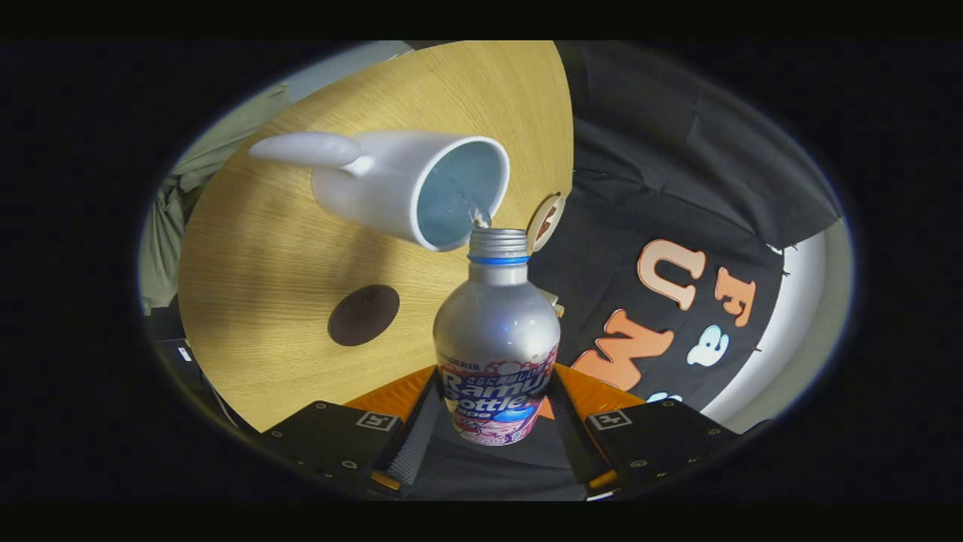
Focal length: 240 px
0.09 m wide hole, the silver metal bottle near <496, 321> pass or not yes
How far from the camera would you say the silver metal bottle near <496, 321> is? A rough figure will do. 10 cm
